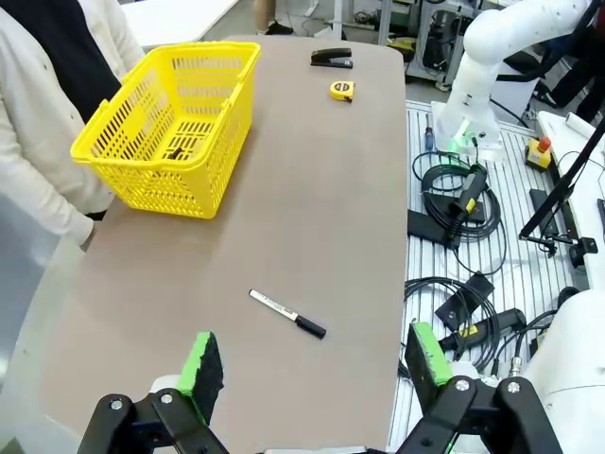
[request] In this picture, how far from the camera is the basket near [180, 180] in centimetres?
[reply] 48.5 centimeters
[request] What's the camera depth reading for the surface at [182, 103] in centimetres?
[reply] 74.2 centimeters
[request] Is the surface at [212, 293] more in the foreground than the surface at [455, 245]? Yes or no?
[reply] Yes
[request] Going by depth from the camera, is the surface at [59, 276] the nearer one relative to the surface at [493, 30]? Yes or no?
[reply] No
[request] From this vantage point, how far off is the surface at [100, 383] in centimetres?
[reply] 45.5 centimeters
